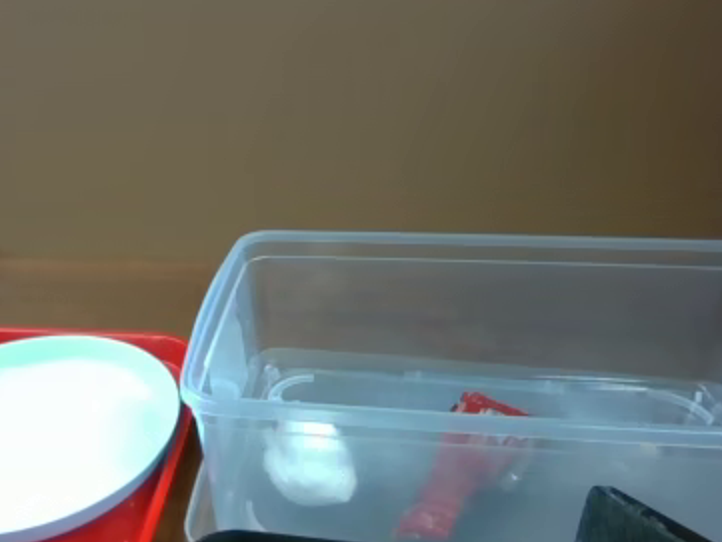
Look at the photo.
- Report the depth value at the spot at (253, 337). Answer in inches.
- Approximately 16.3 in
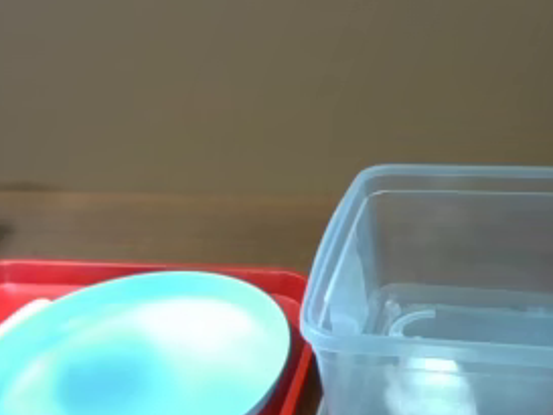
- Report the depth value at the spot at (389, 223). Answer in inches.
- Approximately 16.2 in
